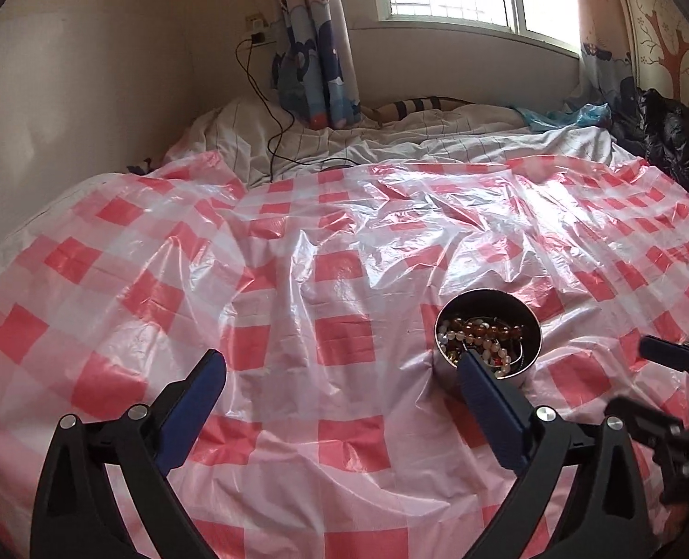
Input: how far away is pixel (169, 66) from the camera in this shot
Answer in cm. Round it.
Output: 63 cm.
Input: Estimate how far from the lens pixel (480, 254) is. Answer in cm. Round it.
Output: 35 cm.
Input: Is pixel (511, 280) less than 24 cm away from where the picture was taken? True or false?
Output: False.
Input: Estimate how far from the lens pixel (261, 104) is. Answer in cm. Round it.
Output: 72 cm.
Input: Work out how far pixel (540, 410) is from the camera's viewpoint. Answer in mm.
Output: 64 mm.
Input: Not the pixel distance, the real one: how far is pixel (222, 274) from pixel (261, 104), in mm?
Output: 653 mm.
